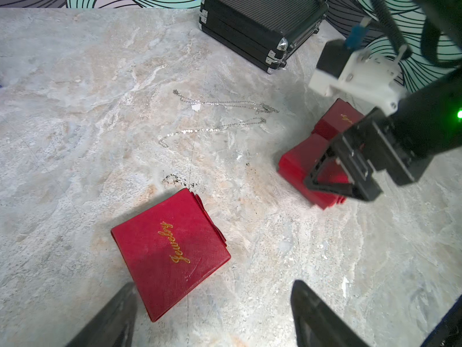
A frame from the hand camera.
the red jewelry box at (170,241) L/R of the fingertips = left
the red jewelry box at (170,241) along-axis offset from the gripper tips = 8 cm
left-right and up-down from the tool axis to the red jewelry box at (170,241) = left: 4 cm, then down: 5 cm
